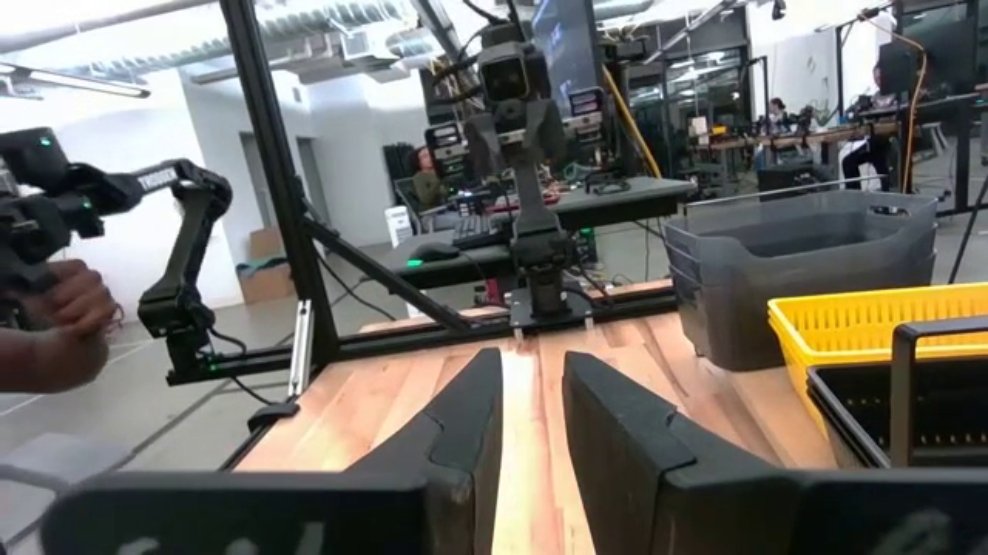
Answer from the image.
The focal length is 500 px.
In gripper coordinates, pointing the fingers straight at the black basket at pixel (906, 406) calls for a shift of 13.9cm to the right and 5.0cm down.
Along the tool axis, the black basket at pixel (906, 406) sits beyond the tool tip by 5.6cm.
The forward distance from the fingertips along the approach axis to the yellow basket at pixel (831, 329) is 26.1cm.
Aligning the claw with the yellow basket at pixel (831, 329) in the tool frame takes 25.8cm to the right and 11.9cm down.
